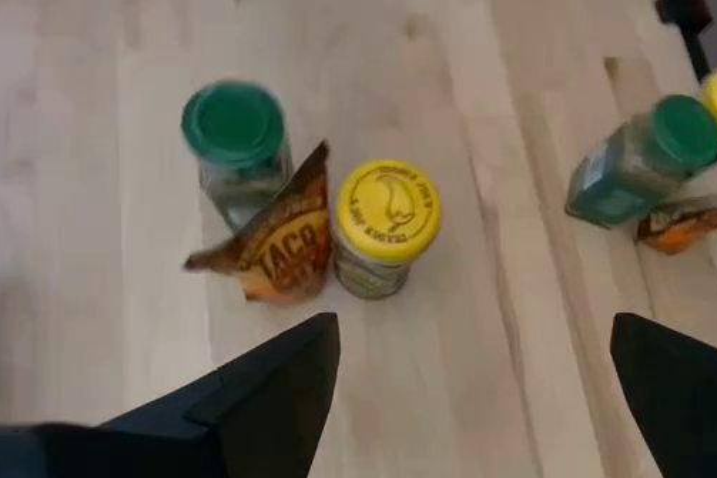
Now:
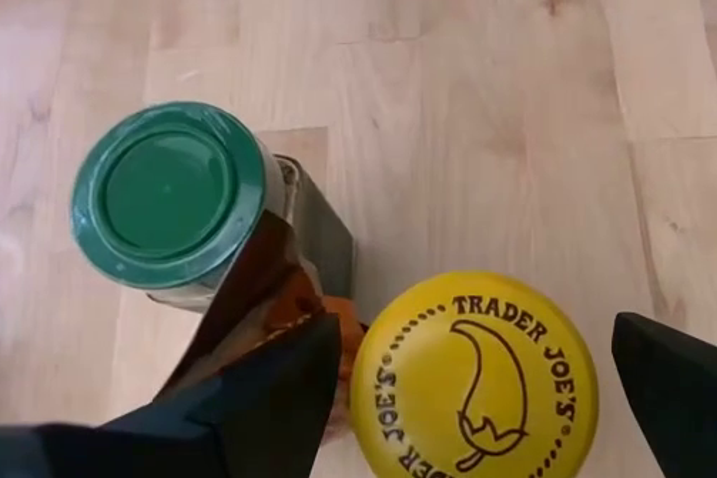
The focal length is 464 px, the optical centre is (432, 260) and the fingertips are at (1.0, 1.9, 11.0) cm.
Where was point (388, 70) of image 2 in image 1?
[306, 71]
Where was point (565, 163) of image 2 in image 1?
[425, 131]
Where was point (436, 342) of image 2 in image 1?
[373, 184]
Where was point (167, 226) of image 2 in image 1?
[236, 137]
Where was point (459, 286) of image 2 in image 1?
[379, 163]
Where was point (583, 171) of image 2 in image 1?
[436, 136]
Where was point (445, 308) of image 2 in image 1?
[374, 171]
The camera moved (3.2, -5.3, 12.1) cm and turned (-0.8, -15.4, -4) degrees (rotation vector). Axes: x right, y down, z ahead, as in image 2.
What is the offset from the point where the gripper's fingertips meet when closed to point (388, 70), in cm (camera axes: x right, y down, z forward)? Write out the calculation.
In image 1: (306, 71)
Lens distortion: small
With the camera's turn undone = (306, 71) rotated by (0.8, 15.4, 4) degrees = (446, 66)
Parallax in x = 446 − 388 = 58 px
Pixels from centre = 446 − 432 = 14 px
Depth = (focal length × move right − pixels from centre × move ahead) / parallax = (464 × 3.2 − 14 × 12.1) / 58 = (1484.8 − 169.4) / 58 = 1315.4 / 58 = 22.7 cm
Right of the camera = (x − centre x) × depth / focal length = (388 − 432) × 22.7 / 464 = -2.2 cm
Down from the camera = (y − centre y) × depth / focal length = (70 − 260) × 22.7 / 464 = -9.3 cm
From the fingertips = (right, down, depth) − fingertips = (-2.2, -9.3, 22.7) − (1.0, 1.9, 11.0) = (-3.2, -11.2, 11.7) cm
Between the fingers? no
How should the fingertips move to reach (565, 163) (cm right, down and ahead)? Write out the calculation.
In image 1: (425, 131)
Lens distortion: small
With the camera's turn undone = (425, 131) rotated by (0.8, 15.4, 4) degrees = (562, 124)
Parallax in y = 124 − 163 = -39 px
Pixels from centre = 124 − 260 = -136 px
Depth = (focal length × move down − pixels from centre × move ahead) / parallax = (464 × (-5.3) − (-136) × 12.1) / (-39) = (-2459.2 − (-1645.6)) / (-39) = -813.6 / (-39) = 20.9 cm
Right of the camera = (x − centre x) × depth / focal length = (565 − 432) × 20.9 / 464 = 6.0 cm
Down from the camera = (y − centre y) × depth / focal length = (163 − 260) × 20.9 / 464 = -4.4 cm
From the fingertips = (right, down, depth) − fingertips = (6.0, -4.4, 20.9) − (1.0, 1.9, 11.0) = (5.0, -6.3, 9.9) cm
Between the fingers? no
